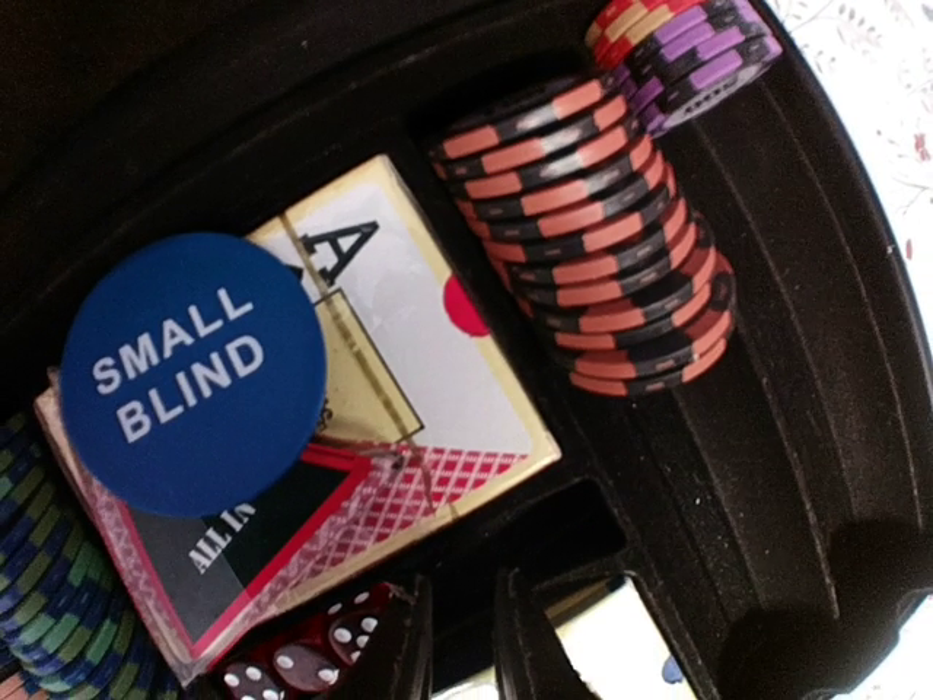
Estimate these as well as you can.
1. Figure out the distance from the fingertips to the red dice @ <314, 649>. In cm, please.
I estimate 3.5 cm.
